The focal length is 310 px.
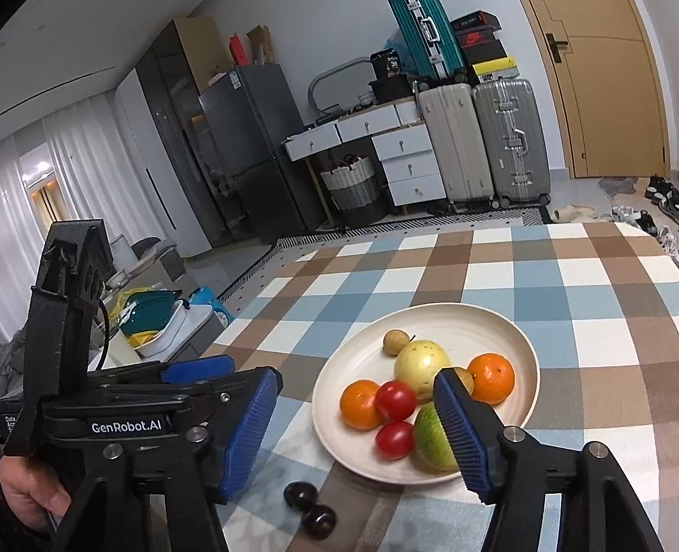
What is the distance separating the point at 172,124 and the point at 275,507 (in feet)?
10.32

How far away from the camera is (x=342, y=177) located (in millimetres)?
1938

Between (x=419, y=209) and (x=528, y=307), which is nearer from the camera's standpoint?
(x=528, y=307)

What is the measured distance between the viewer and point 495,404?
0.658 ft

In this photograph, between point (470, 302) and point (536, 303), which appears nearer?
point (536, 303)

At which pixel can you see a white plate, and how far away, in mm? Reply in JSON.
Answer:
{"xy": [511, 332], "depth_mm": 244}

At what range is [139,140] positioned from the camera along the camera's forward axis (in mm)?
2645

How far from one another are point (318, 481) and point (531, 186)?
1763 millimetres

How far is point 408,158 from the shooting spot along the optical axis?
1722mm

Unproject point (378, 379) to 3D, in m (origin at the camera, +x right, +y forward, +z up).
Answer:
(0.037, 0.283, -0.100)

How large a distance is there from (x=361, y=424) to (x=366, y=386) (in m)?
0.03

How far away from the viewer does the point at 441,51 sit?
4.259 ft

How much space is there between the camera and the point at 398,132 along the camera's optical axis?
1653 millimetres

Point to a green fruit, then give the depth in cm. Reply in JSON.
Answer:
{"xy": [431, 437], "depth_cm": 16.7}

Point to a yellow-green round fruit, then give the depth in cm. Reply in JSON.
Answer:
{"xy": [422, 368], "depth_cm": 22.1}

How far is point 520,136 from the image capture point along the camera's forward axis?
1.31m

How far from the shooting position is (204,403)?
0.424 feet

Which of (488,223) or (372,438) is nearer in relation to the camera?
(372,438)

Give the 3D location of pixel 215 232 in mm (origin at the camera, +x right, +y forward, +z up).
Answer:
(-1284, 2987, 463)

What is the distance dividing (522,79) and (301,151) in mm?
1444
